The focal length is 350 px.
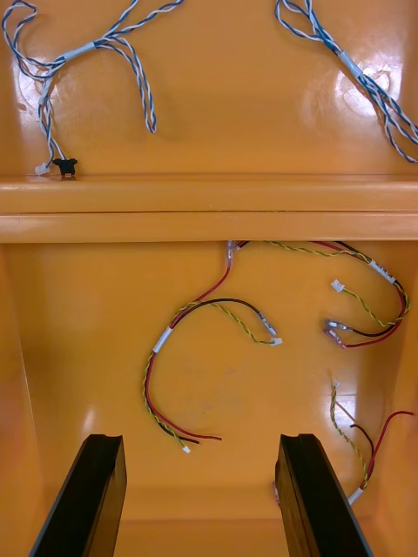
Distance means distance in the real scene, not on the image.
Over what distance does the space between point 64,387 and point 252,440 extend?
0.162 metres

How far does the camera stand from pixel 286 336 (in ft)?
0.868

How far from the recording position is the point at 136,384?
0.274m

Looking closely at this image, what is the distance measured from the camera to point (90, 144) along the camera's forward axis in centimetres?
22.4

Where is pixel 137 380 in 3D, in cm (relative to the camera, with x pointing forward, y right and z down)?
(27.3, -5.1, 8.1)

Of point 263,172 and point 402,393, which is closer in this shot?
point 263,172

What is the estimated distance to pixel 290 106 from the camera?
22.1 centimetres

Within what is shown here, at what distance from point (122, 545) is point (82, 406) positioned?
0.437 ft

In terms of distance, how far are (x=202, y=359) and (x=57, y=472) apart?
16.7cm

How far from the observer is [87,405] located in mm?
278

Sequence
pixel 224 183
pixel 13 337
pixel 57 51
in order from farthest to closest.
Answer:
pixel 13 337
pixel 57 51
pixel 224 183

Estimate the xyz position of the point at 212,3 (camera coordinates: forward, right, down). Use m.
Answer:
(0.204, 0.006, -0.165)

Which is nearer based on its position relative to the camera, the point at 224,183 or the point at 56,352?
the point at 224,183

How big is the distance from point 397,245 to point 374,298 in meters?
0.042

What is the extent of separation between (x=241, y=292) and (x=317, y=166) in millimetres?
102

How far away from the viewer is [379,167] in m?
0.233

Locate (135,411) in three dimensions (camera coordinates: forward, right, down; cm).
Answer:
(28.0, -5.4, 10.9)

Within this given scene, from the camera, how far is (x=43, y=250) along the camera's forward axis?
24.4cm

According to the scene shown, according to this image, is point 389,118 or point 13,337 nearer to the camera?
point 389,118

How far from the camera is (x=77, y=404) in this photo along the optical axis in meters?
0.278

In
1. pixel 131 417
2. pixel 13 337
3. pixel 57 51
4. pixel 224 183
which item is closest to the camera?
pixel 224 183

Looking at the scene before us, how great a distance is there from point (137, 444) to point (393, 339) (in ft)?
0.740

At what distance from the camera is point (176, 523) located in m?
0.311
